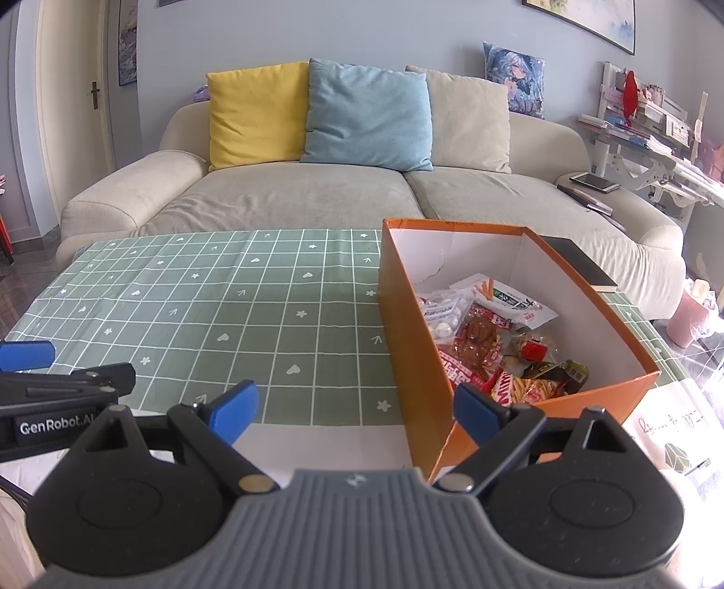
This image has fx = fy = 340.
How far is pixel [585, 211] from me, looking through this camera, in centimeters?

89.6

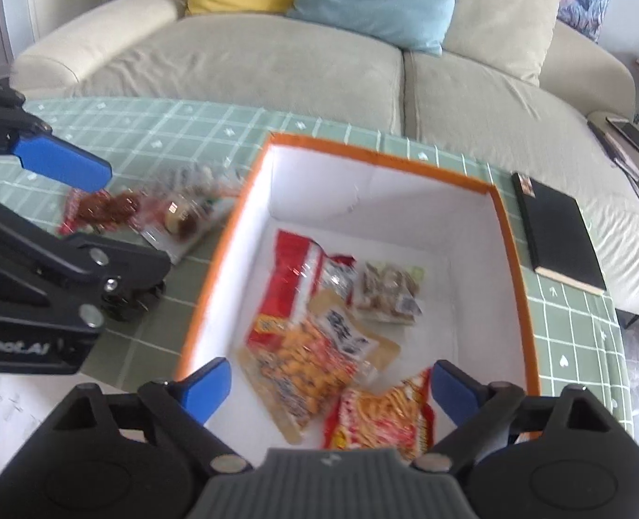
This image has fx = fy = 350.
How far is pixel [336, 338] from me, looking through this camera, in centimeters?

27.7

